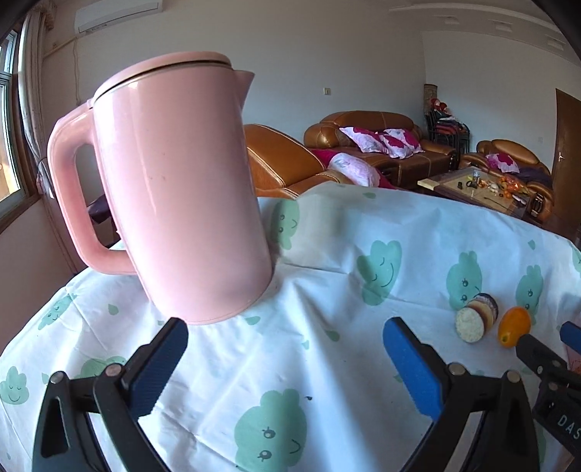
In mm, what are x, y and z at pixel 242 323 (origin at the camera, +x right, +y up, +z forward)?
(-41, -74, 188)

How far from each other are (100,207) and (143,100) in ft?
5.097

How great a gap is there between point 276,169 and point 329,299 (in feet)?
2.827

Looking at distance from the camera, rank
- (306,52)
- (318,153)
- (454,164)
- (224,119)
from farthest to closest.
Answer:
(454,164) → (306,52) → (318,153) → (224,119)

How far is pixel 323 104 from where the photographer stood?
238.8 centimetres

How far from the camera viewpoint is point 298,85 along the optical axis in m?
2.138

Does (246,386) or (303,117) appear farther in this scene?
(303,117)

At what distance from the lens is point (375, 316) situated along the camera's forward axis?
0.598ft

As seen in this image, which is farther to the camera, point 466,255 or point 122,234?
point 466,255

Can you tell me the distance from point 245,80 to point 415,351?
0.693 feet

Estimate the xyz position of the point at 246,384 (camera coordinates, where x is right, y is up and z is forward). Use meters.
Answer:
(-0.030, -0.100, 0.134)

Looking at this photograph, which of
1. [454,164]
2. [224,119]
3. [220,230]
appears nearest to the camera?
[224,119]

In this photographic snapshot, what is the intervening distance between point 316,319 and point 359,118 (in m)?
2.785

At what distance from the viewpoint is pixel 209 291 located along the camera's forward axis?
0.590 feet

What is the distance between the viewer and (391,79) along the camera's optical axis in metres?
2.743

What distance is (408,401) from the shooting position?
0.113m

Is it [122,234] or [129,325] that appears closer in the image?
[122,234]

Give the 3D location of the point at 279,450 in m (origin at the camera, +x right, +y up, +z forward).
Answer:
(-0.005, -0.119, 0.091)

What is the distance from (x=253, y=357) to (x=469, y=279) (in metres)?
0.212

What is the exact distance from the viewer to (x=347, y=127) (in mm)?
2215

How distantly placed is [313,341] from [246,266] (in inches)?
3.37

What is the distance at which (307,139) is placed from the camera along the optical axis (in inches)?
93.78

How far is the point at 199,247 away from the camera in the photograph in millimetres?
165
